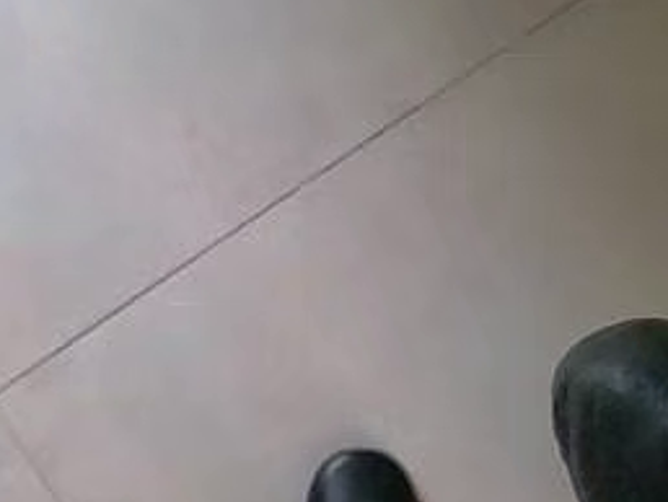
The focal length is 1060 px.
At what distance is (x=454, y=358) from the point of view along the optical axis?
0.631 m

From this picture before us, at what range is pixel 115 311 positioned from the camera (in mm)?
621

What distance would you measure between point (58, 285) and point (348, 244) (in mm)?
176

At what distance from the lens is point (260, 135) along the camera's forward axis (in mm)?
632

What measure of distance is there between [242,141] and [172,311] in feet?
0.362

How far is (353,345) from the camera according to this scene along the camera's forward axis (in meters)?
0.628

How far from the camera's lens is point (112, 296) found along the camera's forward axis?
24.48 inches

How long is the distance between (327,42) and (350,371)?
0.641 feet

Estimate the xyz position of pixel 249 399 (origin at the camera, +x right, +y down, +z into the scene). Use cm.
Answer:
(-5.1, 8.9, 62.2)

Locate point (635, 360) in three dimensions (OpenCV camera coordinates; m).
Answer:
(0.026, 0.010, 0.095)

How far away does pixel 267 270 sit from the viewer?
24.68 inches

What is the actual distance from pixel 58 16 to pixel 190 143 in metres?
0.112

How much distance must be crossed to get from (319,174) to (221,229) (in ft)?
0.219

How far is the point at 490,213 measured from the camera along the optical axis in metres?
0.636

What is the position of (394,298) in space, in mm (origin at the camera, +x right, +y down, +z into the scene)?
(34, 29, 630)

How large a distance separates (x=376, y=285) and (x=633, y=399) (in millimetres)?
538

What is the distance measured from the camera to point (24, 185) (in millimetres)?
622

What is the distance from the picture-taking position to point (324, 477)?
0.610 m
